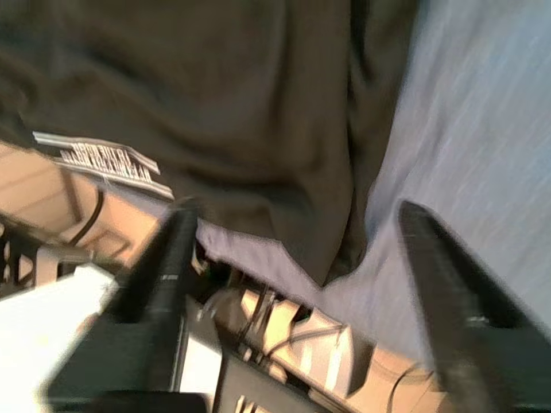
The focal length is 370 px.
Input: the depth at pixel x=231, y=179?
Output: 9.0 in
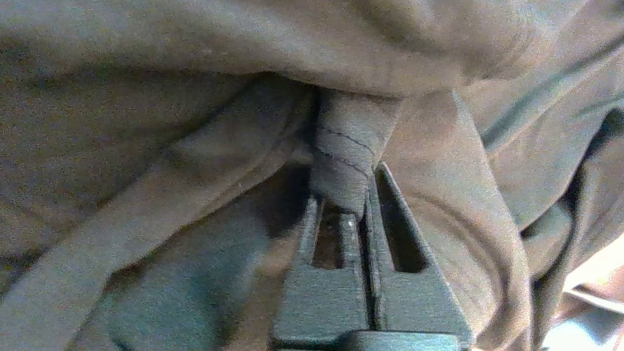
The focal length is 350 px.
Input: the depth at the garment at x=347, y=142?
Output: 4.4 in
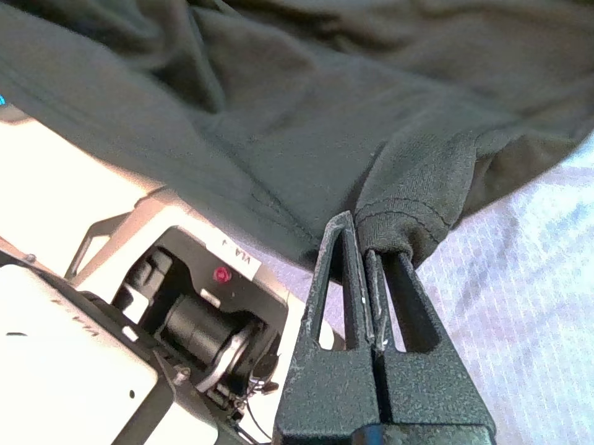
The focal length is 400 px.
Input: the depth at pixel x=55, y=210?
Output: 45.4 in
